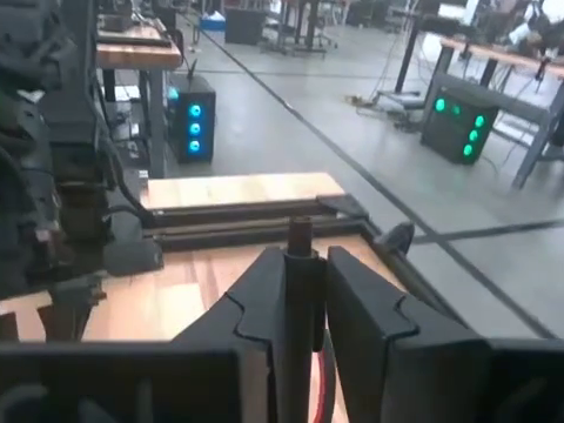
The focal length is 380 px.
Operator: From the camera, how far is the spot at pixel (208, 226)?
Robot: ~511 millimeters
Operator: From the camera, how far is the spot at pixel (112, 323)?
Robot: ~365 millimeters
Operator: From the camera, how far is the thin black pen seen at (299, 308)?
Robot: ~95 millimeters
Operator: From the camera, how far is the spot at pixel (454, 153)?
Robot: ~3123 millimeters
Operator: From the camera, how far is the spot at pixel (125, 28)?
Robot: ~1851 millimeters
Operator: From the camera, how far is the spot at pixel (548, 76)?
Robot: ~2751 millimeters
